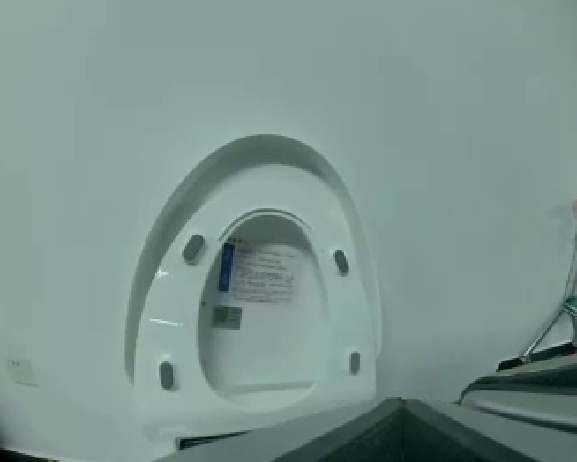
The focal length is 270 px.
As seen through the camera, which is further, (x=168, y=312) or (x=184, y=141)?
(x=184, y=141)

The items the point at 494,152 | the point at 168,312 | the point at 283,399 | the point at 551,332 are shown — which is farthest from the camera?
the point at 551,332

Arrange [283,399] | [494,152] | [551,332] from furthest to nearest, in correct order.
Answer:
[551,332], [494,152], [283,399]

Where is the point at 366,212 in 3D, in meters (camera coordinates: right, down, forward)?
(0.165, -0.043, 0.575)

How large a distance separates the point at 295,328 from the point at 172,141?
0.409m

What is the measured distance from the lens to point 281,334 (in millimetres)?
494

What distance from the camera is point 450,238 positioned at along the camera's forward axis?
2.025 feet

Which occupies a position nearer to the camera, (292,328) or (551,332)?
(292,328)

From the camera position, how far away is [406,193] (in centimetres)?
57.7

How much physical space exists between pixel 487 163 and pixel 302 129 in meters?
0.507

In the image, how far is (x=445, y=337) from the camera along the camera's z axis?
0.684 m

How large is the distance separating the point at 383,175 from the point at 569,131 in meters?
0.828

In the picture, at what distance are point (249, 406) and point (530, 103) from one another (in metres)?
1.077

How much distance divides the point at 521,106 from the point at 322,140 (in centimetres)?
63.2

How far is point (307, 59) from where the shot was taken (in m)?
0.509

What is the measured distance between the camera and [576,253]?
0.716 meters

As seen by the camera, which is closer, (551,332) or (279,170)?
(279,170)

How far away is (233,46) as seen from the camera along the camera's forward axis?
494 mm

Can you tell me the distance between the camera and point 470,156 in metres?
0.581

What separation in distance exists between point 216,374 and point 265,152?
1.301ft

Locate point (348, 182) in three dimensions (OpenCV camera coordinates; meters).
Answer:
(0.120, -0.103, 0.557)

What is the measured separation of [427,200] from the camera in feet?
1.925

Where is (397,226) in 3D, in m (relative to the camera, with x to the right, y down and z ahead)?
(0.249, -0.015, 0.591)
